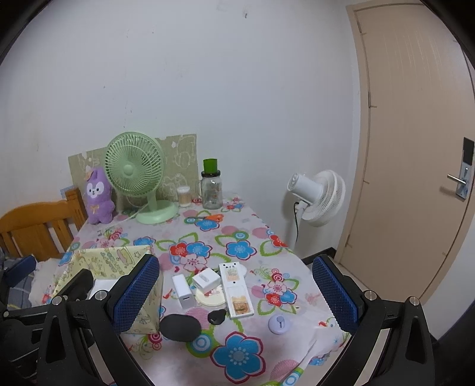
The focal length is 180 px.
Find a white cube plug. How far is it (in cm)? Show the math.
Pixel: (205, 278)
Edges: (201, 271), (213, 289)
Size in the image = √((213 − 201)² + (289 − 271)²) = 22 px
True size ≈ 4.3 cm
Depth = focal length × true size / size in the image = 180 × 4.3 / 22 = 35.2 cm
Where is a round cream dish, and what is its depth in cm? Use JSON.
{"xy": [211, 297], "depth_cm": 32.4}
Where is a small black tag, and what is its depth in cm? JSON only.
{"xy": [217, 316], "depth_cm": 28.8}
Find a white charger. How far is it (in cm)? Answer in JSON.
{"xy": [183, 292], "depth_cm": 29.2}
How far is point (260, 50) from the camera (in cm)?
61.8
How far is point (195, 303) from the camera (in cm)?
31.6
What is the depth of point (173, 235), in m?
0.538
